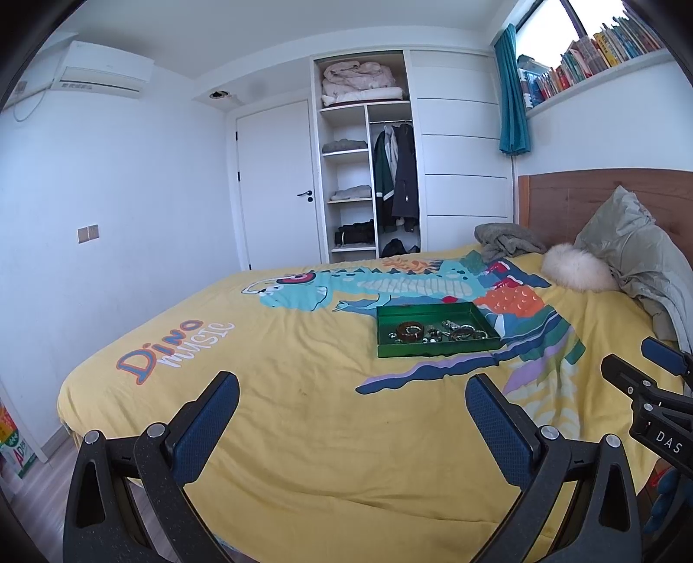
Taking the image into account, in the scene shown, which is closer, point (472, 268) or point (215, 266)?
point (472, 268)

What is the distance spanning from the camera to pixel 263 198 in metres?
2.502

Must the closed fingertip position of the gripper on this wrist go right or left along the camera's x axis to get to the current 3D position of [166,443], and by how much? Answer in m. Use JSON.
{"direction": "left", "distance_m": 0.058}

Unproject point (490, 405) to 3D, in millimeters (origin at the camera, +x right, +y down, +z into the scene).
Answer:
(54, 43, 88)

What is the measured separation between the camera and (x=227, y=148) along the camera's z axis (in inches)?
92.12

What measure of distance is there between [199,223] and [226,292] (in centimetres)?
140.0

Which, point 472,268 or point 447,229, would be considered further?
point 447,229

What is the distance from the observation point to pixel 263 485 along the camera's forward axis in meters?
0.293

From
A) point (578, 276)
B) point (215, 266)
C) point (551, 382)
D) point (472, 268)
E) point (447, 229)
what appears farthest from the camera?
point (215, 266)

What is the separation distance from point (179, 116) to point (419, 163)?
83.02 inches

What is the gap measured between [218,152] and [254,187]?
22.81 inches

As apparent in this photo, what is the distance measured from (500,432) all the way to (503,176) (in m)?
2.053

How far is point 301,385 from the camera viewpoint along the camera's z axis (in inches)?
20.57

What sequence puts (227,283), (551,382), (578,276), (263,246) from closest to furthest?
(551,382) < (578,276) < (227,283) < (263,246)

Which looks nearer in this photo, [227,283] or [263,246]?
[227,283]

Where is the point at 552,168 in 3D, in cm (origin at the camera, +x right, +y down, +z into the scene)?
(112.1, -71.1, 105.8)

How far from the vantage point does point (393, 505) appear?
0.261 m

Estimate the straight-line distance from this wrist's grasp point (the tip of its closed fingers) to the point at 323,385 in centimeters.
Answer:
42.3

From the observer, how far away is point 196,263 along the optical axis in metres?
2.087

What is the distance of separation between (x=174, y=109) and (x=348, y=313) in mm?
2358

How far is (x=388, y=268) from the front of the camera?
1.289 meters

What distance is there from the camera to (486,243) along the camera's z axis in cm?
113.5

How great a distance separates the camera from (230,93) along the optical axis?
5.902ft

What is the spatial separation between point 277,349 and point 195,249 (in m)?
1.929

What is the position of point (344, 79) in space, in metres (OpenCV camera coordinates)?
(-0.063, -1.728, 1.616)

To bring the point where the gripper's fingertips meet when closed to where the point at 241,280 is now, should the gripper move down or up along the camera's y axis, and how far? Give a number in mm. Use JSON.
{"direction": "up", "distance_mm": 115}

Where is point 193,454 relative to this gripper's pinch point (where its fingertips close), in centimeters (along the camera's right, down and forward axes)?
(-5.4, 1.9, -6.4)
